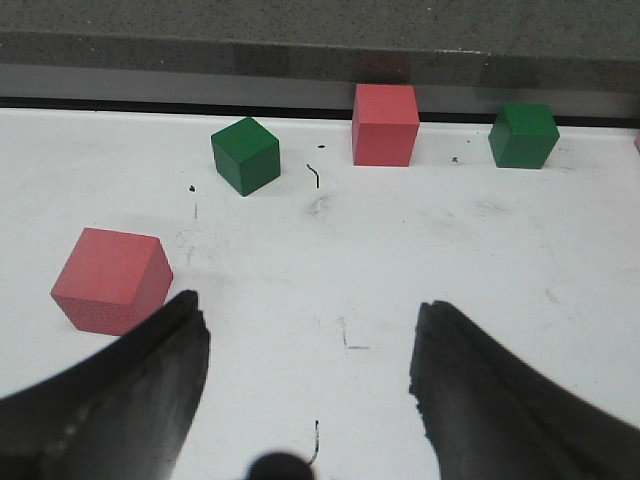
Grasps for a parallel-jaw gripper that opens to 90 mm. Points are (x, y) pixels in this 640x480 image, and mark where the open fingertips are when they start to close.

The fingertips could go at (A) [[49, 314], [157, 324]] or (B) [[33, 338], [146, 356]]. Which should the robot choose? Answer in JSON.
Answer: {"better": "A", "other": "misses"}

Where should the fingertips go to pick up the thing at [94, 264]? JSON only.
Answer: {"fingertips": [[50, 306], [159, 321]]}

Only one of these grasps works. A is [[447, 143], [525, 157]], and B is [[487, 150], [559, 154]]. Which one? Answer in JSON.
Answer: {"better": "B", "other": "finger_hits_object"}

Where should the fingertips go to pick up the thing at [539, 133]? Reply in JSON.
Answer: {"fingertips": [[480, 131], [558, 149]]}

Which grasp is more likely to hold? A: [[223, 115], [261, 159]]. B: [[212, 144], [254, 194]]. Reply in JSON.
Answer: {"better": "B", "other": "finger_hits_object"}

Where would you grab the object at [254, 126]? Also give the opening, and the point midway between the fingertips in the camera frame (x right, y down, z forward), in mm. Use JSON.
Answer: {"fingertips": [[207, 178], [282, 143]], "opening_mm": 85, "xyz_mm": [-74, -57, 486]}

